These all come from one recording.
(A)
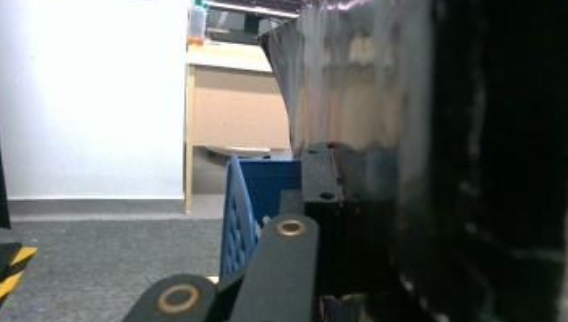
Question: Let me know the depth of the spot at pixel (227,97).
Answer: 149 centimetres.

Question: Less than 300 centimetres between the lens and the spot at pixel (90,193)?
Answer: Yes.

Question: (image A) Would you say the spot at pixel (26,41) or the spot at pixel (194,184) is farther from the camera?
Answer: The spot at pixel (194,184).

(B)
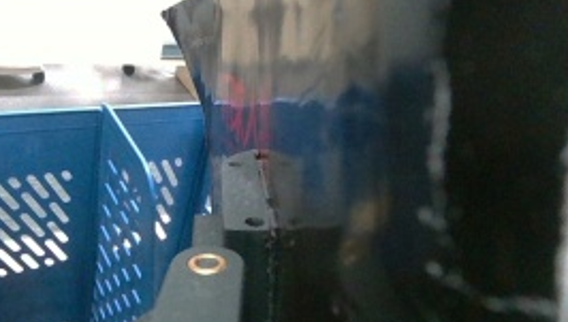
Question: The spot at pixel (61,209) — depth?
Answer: 30 centimetres.

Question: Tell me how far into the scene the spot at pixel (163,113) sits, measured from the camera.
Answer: 31 centimetres.

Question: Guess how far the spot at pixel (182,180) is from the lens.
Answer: 35 centimetres.

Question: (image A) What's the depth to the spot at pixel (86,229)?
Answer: 149 centimetres.

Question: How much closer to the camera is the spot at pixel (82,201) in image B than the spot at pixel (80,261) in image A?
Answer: 102 centimetres.

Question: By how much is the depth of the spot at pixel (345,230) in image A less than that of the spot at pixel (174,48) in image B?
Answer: 159 centimetres.

